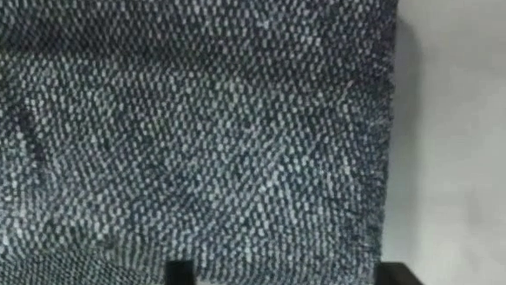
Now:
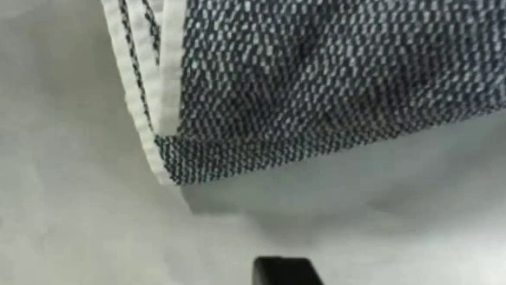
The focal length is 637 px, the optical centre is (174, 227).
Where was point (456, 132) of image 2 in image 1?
out of view
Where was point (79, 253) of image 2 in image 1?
out of view
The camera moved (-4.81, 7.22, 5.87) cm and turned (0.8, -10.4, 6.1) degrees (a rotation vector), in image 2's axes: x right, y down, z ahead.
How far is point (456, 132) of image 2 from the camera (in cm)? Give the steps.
Match in image 1: out of view, so can't triangulate
Estimated depth ≈ 27.2 cm
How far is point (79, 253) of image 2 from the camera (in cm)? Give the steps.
Match in image 1: out of view, so can't triangulate
Estimated depth ≈ 34.6 cm
